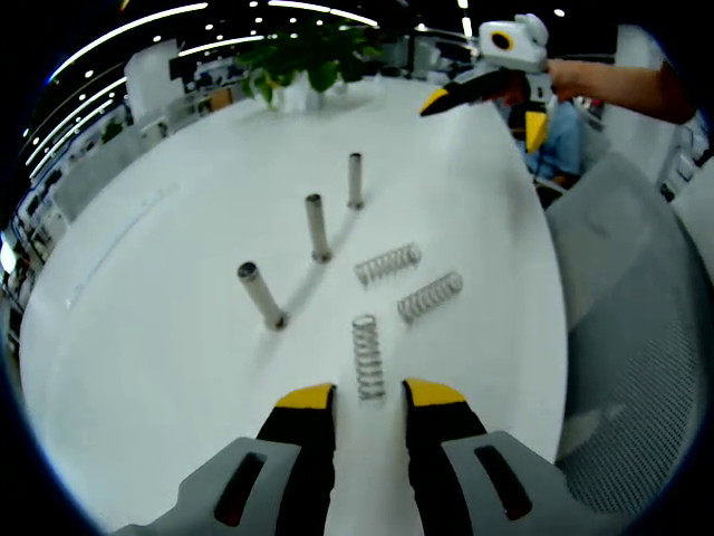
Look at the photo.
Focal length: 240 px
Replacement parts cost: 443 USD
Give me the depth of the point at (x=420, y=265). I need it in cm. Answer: Looks like 18.9 cm.
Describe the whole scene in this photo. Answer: A gripper with yellow-tipped fingers points at a white table holding a few small metal parts, some coiled and some standing upright. Another yellow and black gripper device is held at the upper right, and a leafy plant sits at the far side of the table. The background looks like a large indoor workspace with strip lights on a dark ceiling.
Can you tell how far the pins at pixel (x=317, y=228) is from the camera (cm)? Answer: Depth: 16.3 cm.
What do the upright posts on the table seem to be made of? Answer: They seem to be made of metal.
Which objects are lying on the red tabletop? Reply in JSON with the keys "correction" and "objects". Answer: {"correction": "The tabletop is white, not red.", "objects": ["coil springs"]}
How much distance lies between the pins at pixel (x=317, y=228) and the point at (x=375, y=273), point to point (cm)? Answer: About 5.5 cm apart.
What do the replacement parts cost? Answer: The replacement parts cost 443 USD.
